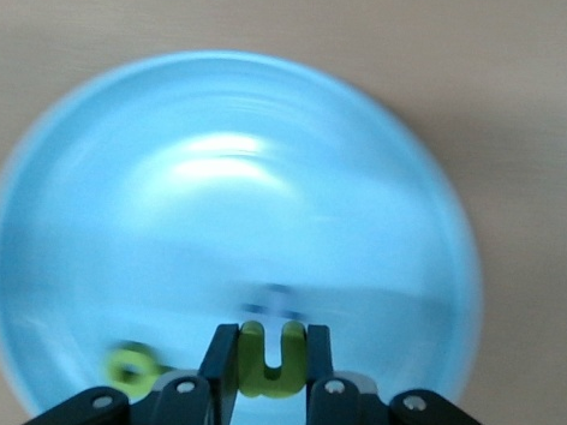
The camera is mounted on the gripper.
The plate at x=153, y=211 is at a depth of 20.9 centimeters.
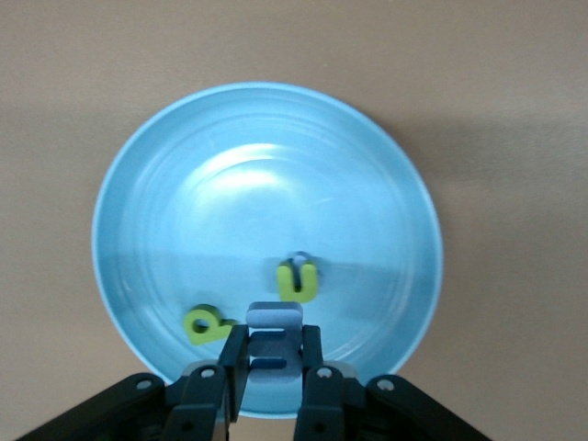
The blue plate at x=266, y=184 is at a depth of 21.3 centimeters.
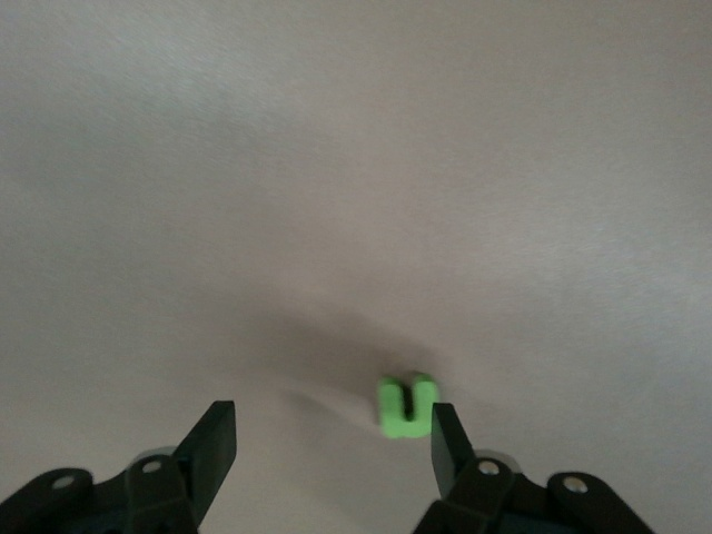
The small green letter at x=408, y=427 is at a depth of 17.6 centimeters.
